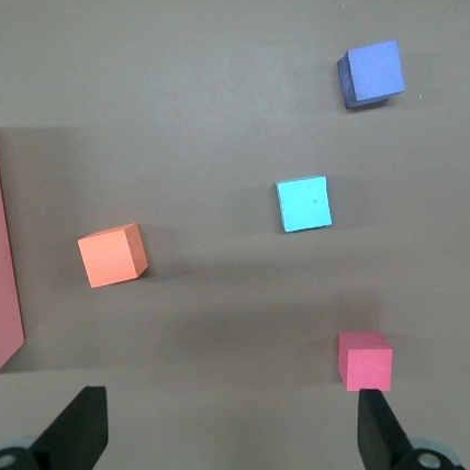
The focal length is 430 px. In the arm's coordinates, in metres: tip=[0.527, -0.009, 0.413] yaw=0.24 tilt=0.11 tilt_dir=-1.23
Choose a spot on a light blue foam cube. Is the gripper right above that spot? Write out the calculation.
Light blue foam cube: at (303, 197)
Spot straight below the gripper: (250, 223)
Gap right in the image ≈ 0.066 m
Gap up in the image ≈ 0.041 m
Image right, in the arm's axes = (cos(yaw), sin(yaw)) = (cos(0.24), sin(0.24)) = (0.971, 0.238)
Image up, in the arm's axes = (-sin(yaw), cos(yaw)) = (-0.238, 0.971)
Move = gap right × image right + gap up × image up = 0.066 × (0.971, 0.238) + 0.041 × (-0.238, 0.971) = (0.054, 0.056) m
New position = tip + move = (0.527, -0.009) + (0.054, 0.056) = (0.581, 0.047) m
Distance to move = √(0.054² + 0.056²) = 0.078 m
Lined up (within 0.02 m)? 0.078 ≥ 0.02, so no
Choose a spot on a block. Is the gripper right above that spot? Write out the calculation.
Block: at (112, 252)
Spot straight below the gripper: (250, 223)
Gap right in the image ≈ -0.169 m
Gap up in the image ≈ -0.021 m
Image right, in the arm's axes = (cos(yaw), sin(yaw)) = (cos(0.24), sin(0.24)) = (0.971, 0.238)
Image up, in the arm's axes = (-sin(yaw), cos(yaw)) = (-0.238, 0.971)
Move = gap right × image right + gap up × image up = -0.169 × (0.971, 0.238) + (-0.021) × (-0.238, 0.971) = (-0.159, -0.061) m
New position = tip + move = (0.527, -0.009) + (-0.159, -0.061) = (0.368, -0.070) m
Distance to move = √((-0.159)² + (-0.061)²) = 0.170 m
Lined up (within 0.02 m)? 0.170 ≥ 0.02, so no
